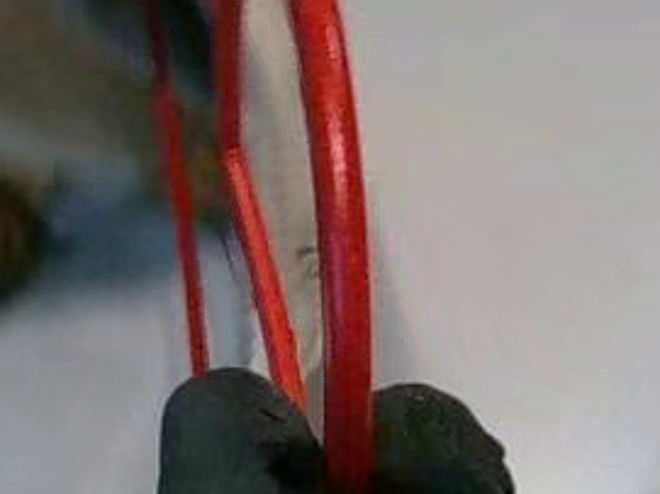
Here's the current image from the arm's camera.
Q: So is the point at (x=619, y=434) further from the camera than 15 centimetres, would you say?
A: yep
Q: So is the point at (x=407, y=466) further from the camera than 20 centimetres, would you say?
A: nope
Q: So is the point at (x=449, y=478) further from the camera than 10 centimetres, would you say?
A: nope
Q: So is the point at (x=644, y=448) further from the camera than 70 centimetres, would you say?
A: nope
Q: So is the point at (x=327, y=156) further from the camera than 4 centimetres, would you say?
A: yep
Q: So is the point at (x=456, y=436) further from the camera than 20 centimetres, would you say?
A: nope
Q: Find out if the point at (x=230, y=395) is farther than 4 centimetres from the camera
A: yep
